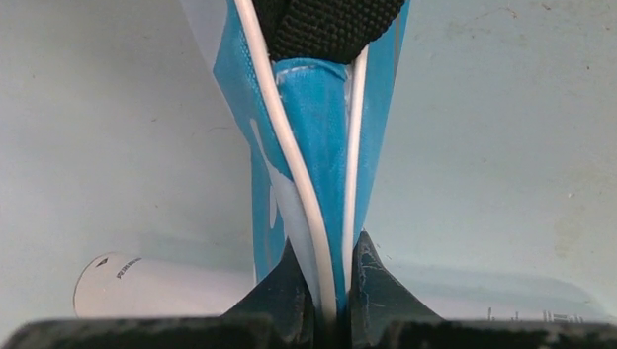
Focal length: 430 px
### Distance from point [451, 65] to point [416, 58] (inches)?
0.9 inches

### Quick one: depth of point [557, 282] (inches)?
9.9 inches

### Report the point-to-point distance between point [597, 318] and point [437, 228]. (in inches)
4.4 inches

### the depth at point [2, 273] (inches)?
20.2 inches

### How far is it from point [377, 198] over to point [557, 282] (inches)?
5.0 inches

